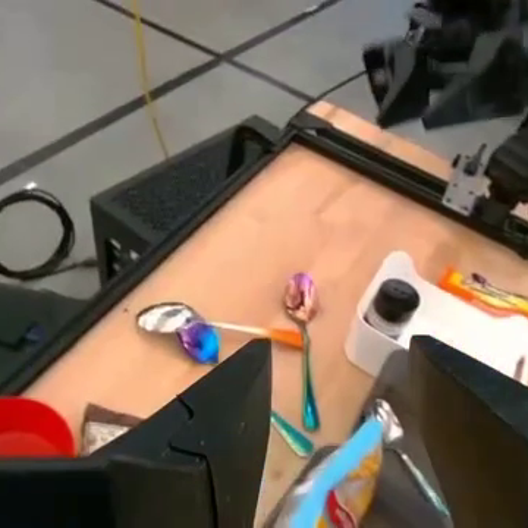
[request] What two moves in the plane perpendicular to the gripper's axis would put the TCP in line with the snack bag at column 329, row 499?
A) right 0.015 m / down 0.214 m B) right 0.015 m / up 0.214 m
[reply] A) right 0.015 m / down 0.214 m
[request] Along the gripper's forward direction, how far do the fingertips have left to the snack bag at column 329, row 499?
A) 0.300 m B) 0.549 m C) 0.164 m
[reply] C) 0.164 m
